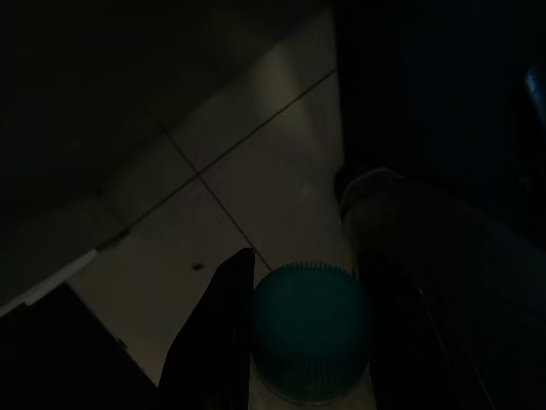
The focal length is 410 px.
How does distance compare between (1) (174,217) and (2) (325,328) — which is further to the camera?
(1) (174,217)

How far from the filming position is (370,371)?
0.095 m

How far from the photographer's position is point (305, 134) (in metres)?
0.589

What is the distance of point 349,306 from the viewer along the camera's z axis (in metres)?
0.087

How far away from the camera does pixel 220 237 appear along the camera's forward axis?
63.2 cm

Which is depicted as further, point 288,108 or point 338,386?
point 288,108

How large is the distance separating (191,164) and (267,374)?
1.786ft

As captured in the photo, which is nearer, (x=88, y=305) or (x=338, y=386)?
(x=338, y=386)

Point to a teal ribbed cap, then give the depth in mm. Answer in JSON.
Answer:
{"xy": [307, 320], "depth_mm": 85}

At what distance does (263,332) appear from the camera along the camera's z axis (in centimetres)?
8.6

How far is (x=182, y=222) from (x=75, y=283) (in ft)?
0.698

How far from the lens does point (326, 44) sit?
56.1 centimetres

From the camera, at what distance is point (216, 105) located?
1.922 feet

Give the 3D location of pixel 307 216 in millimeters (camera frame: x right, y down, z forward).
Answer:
(52, 18, 615)

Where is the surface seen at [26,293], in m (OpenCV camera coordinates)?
(-0.258, 0.093, 0.425)

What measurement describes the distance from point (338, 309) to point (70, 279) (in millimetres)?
680

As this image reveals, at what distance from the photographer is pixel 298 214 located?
2.019ft

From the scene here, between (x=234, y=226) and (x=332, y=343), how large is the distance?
1.798ft
